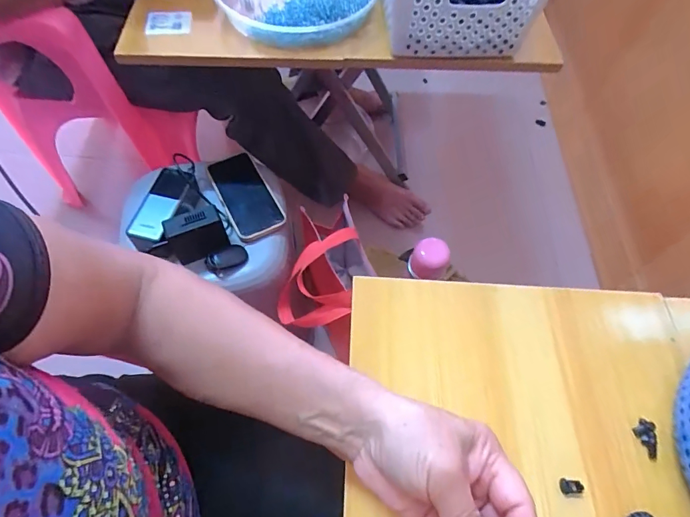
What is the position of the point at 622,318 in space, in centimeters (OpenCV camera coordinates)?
(25.6, 5.6, 37.3)

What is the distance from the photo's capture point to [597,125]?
117.3cm

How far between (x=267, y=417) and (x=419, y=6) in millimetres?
454

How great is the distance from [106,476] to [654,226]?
963mm

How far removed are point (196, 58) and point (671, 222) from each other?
86.2 centimetres

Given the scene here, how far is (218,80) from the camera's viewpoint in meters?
0.663

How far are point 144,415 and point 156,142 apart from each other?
57.6cm

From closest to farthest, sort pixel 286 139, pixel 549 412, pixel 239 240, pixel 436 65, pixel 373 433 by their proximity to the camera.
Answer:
pixel 373 433, pixel 549 412, pixel 436 65, pixel 239 240, pixel 286 139

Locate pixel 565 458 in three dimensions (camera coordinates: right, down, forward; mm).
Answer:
(171, 156, 315)

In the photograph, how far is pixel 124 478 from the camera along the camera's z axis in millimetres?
212

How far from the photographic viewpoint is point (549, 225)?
1337 mm

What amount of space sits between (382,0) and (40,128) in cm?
69.5

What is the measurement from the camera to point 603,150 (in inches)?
46.27

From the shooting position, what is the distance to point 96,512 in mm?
194

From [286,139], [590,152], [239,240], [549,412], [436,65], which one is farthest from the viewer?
[590,152]

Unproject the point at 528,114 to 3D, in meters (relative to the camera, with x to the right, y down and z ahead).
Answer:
(0.557, -0.435, 1.227)

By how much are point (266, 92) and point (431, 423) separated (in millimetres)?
633

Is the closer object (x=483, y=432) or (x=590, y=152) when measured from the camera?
(x=483, y=432)

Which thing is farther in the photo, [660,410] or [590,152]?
[590,152]

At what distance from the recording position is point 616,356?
1.167 feet

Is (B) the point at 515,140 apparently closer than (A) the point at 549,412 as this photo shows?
No

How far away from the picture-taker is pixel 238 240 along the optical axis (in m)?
0.628

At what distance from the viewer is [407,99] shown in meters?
1.187
